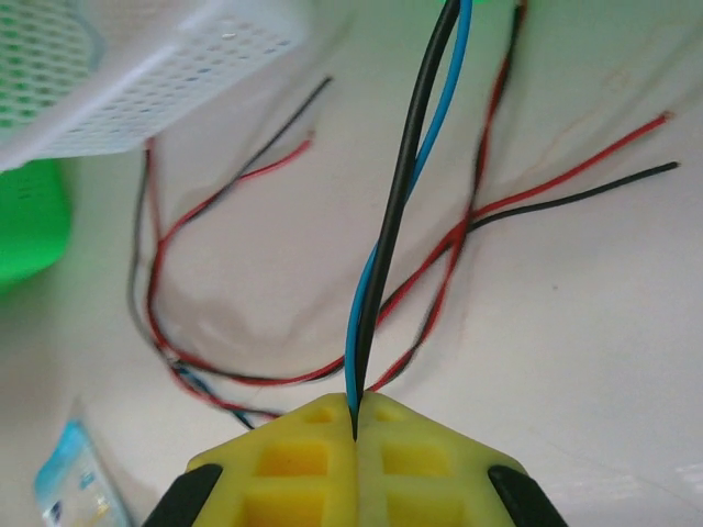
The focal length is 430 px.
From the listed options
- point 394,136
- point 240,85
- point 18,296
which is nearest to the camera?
point 394,136

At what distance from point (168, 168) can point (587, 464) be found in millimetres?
327

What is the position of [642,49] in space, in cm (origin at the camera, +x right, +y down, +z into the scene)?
(13.4, -9.7, 19.5)

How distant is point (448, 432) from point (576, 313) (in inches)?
6.41

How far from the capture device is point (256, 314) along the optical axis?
292mm

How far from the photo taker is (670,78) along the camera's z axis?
0.191 metres

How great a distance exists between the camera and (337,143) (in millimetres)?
264

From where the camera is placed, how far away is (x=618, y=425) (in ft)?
0.659

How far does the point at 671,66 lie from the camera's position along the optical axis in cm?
19.0

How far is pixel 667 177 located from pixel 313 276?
189 mm

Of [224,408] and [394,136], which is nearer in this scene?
[394,136]

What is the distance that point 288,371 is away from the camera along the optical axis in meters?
0.281

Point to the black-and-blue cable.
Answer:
(402,187)

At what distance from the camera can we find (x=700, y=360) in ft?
0.614

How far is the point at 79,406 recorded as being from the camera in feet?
1.242

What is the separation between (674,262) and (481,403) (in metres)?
0.112

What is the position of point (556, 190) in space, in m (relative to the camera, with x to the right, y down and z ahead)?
(0.102, -0.036, 0.211)

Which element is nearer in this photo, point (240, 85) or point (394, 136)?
point (394, 136)
